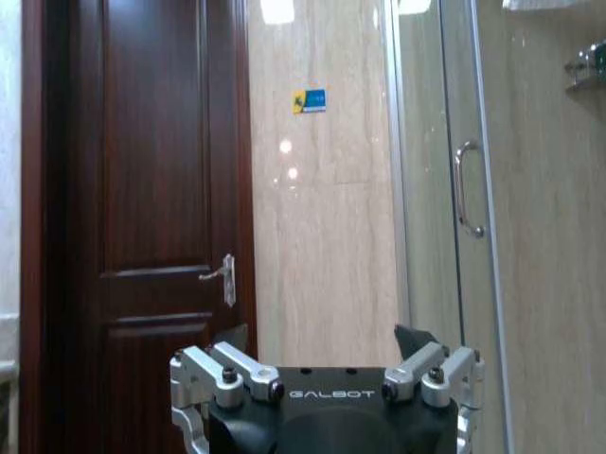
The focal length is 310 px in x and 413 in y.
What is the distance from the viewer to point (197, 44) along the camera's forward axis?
47.06 inches

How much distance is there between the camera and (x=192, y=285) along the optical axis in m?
1.147

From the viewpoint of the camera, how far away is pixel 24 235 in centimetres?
103.2

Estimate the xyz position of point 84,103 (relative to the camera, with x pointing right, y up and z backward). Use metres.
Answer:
(-0.852, 0.376, -1.174)

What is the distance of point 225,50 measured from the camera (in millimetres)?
1194

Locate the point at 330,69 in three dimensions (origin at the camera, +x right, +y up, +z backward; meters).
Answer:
(0.092, 0.454, -1.132)

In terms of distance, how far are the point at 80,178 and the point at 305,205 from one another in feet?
2.819

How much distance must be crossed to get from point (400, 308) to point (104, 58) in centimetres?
132.5

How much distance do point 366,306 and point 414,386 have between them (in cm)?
99.7

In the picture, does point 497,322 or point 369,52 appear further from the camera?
point 369,52

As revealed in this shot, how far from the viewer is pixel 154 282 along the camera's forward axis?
1.144m

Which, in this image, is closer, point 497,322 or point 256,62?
point 497,322

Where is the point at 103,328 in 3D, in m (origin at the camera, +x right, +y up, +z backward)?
(-0.748, -0.264, -1.129)

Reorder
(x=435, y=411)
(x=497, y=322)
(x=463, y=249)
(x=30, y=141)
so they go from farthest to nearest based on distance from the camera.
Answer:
(x=30, y=141), (x=463, y=249), (x=497, y=322), (x=435, y=411)

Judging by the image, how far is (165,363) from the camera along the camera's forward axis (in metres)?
1.127

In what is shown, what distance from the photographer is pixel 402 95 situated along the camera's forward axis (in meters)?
1.120

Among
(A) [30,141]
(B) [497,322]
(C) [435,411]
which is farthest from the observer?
(A) [30,141]

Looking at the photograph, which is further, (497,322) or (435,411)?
(497,322)

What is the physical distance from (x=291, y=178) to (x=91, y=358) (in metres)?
0.887

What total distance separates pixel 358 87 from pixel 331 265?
1.656ft

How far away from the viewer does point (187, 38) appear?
47.10 inches

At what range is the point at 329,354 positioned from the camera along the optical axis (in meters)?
1.078

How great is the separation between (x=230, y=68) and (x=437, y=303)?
971 mm
